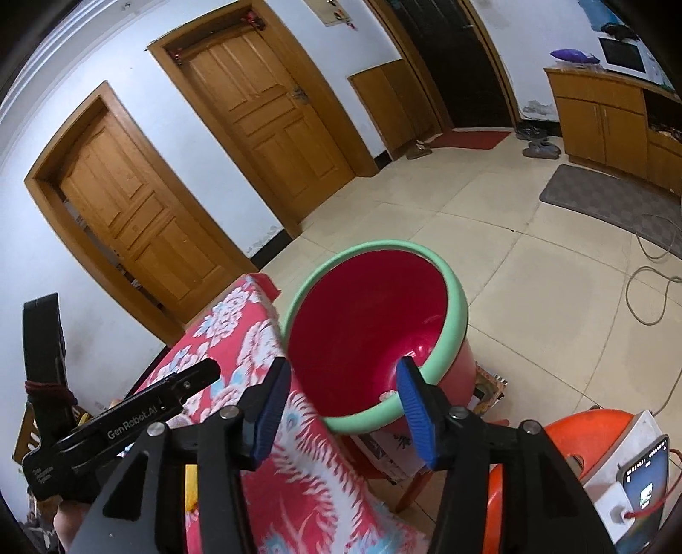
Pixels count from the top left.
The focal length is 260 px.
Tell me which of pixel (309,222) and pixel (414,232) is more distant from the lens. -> pixel (309,222)
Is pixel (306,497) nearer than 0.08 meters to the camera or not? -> nope
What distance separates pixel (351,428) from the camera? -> 0.21 meters
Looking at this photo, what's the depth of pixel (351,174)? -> 2.27 meters
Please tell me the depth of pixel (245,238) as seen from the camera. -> 1.80 meters
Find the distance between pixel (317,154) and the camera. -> 2.04 meters
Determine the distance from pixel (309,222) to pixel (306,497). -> 2.07 meters
